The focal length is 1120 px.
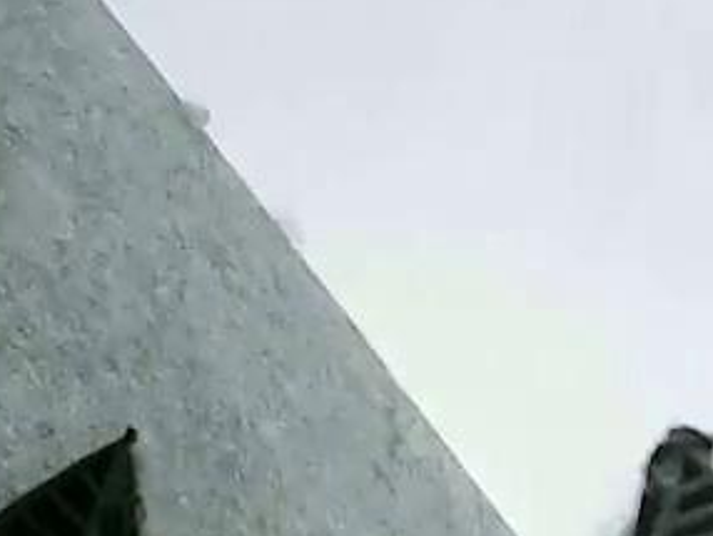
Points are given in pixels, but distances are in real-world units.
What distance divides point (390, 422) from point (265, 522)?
13.7cm

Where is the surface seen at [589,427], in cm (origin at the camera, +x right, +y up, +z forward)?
(10.3, -7.2, 52.1)

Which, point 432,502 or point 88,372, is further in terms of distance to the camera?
point 432,502

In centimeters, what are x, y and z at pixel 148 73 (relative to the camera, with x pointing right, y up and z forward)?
(-8.6, 8.1, 46.3)

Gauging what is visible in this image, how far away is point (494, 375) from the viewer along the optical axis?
51.5cm

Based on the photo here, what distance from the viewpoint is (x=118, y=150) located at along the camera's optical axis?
0.409m

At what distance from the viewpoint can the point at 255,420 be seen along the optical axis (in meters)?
0.392

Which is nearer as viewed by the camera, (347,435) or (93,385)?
(93,385)

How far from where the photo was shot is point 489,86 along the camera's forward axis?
458 mm

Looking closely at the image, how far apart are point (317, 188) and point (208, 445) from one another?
163 millimetres

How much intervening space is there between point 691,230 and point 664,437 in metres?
0.100

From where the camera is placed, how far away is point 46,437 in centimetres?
28.9

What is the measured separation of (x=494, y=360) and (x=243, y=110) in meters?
0.157

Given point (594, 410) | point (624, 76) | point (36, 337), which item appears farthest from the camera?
point (594, 410)

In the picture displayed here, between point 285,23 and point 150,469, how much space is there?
21.0 cm

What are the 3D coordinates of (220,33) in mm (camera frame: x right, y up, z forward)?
(-56, 97, 463)

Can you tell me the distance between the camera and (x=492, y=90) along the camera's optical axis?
18.08 inches

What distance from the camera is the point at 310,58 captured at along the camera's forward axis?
46.3cm

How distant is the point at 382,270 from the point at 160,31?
0.461ft

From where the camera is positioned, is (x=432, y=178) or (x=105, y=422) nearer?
(x=105, y=422)

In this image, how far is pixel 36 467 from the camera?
279 mm

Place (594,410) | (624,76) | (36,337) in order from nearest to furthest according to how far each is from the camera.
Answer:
1. (36,337)
2. (624,76)
3. (594,410)

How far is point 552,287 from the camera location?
0.493 m
